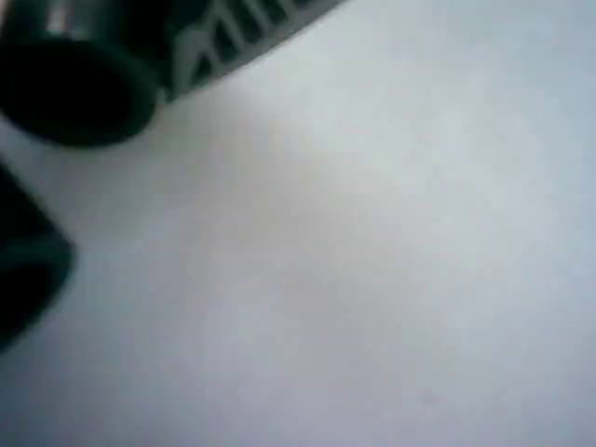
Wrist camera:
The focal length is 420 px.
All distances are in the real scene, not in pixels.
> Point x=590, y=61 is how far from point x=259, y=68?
Around 0.086 m
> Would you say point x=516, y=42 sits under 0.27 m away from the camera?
Yes
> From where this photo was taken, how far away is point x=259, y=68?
Around 0.114 m
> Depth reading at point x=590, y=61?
Around 0.109 m
